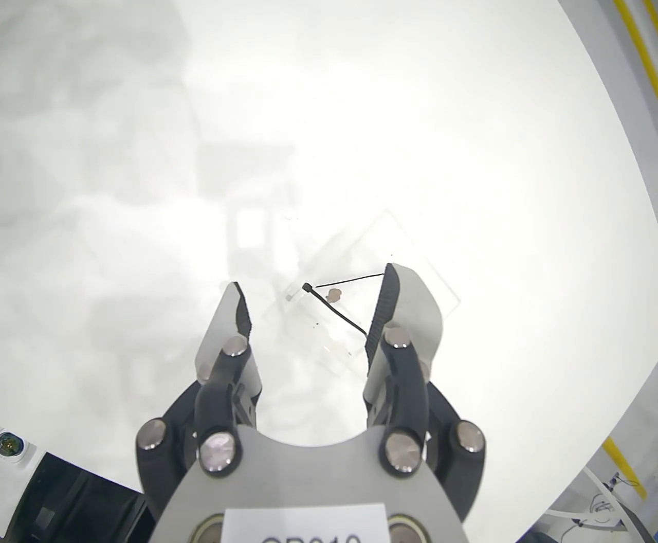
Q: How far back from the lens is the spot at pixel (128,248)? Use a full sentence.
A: Seen from the camera, the spot at pixel (128,248) lies at a depth of 0.162 meters.
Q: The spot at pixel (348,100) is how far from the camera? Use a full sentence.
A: Looking through the camera, the spot at pixel (348,100) is about 0.178 meters away.
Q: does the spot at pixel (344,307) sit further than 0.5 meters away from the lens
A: no
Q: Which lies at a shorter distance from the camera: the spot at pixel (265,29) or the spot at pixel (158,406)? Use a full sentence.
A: In this photo, of the spot at pixel (265,29) and the spot at pixel (158,406), the one closer to the camera is the spot at pixel (265,29).
